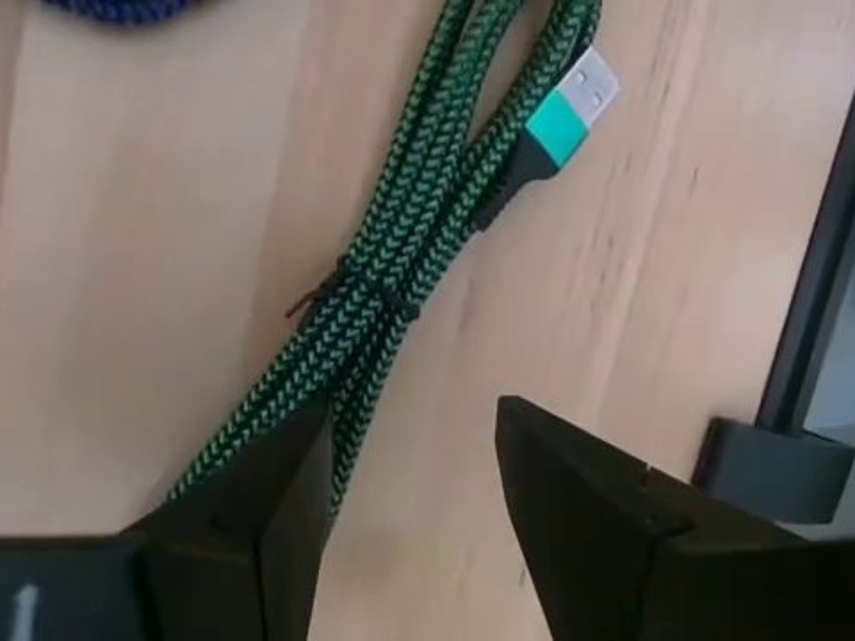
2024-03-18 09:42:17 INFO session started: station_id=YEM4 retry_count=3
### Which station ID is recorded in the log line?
YEM4

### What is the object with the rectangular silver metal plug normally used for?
It is normally used for charging electronic devices or transferring data.

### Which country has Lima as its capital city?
Peru

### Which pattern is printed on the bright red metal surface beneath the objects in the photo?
The surface is not bright red metal; it is pale wood with a visible grain.

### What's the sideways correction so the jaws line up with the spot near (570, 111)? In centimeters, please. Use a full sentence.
The off-center distance of the spot near (570, 111) from the gripper centerline is 3.5 cm right.

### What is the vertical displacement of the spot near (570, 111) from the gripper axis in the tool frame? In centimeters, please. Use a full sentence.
Relative to where the jaws point in the wrist view, the spot near (570, 111) is 5.7 cm up.

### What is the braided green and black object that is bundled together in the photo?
It is a USB cable.

